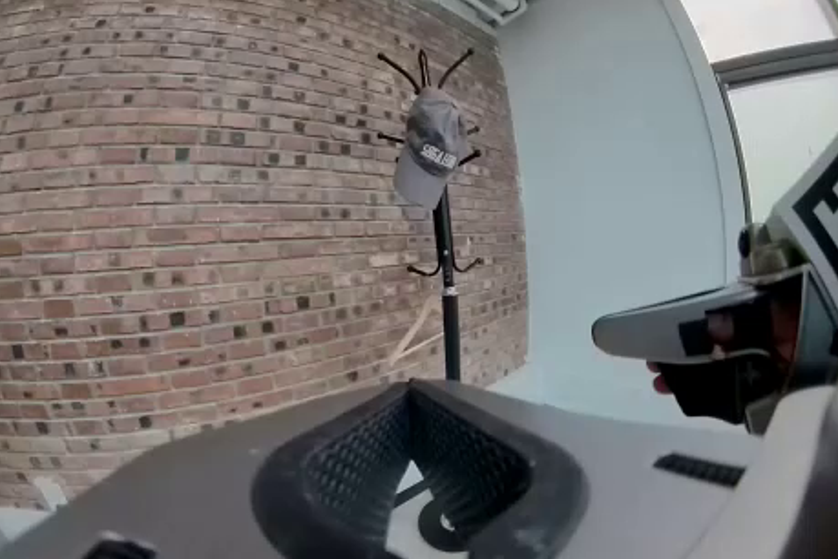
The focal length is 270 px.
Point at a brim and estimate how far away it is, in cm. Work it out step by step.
Pixel: (415, 185)
Edge pixels: (397, 170), (440, 196)
Span in the image = sqrt((440 - 397)^2 + (196 - 170)^2) = 50 px
True span: about 11.9 cm
Depth = focal length * true span / span in the image = 270 * 11.9 / 50 = 64.3 cm
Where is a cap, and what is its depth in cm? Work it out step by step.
Pixel: (435, 148)
Edge pixels: (420, 205), (448, 95)
Span in the image = sqrt((448 - 420)^2 + (205 - 95)^2) = 114 px
True span: about 25.4 cm
Depth = focal length * true span / span in the image = 270 * 25.4 / 114 = 60.2 cm
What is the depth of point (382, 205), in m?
1.07
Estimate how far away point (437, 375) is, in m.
1.19
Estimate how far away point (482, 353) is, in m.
1.38
